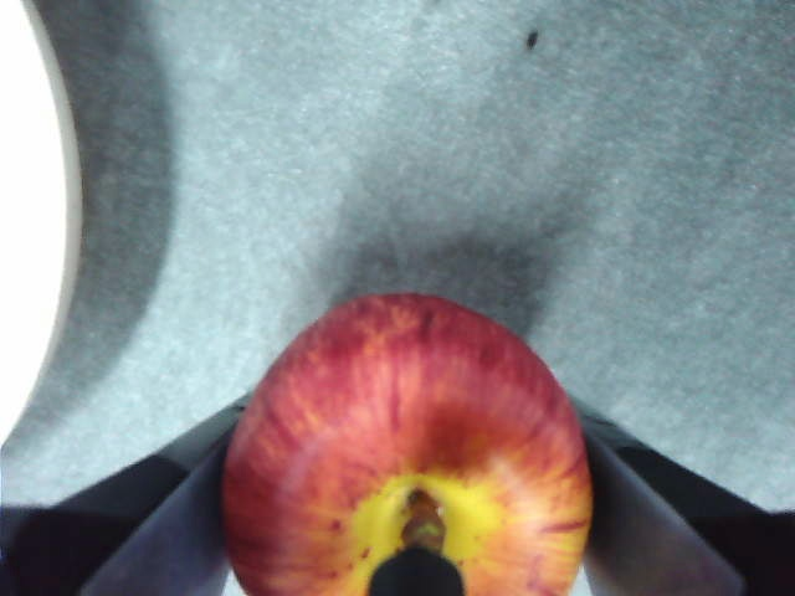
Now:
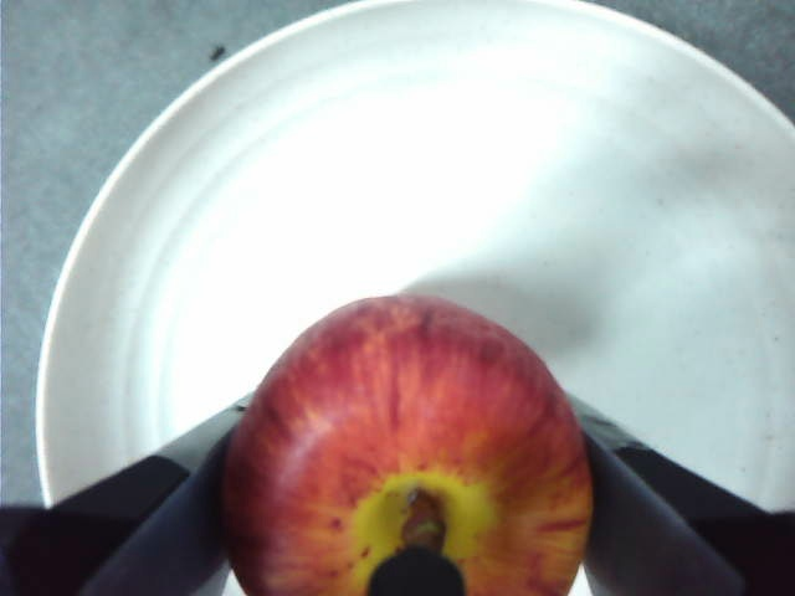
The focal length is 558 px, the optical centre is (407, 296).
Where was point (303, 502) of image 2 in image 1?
moved
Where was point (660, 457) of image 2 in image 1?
on the gripper
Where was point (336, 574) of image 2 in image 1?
moved
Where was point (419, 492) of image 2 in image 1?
moved
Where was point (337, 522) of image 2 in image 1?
moved
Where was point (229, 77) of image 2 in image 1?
out of view
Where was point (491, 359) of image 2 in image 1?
moved
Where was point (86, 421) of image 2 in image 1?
out of view
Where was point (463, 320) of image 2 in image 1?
moved
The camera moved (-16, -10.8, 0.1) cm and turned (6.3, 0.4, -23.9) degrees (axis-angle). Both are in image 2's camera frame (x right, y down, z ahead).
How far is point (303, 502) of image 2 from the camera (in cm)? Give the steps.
In image 1: it moved, so can't triangulate
Estimated depth ≈ 8.5 cm
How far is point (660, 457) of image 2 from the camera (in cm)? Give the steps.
In image 1: it moves with the camera, so can't triangulate
Estimated depth ≈ 9.9 cm
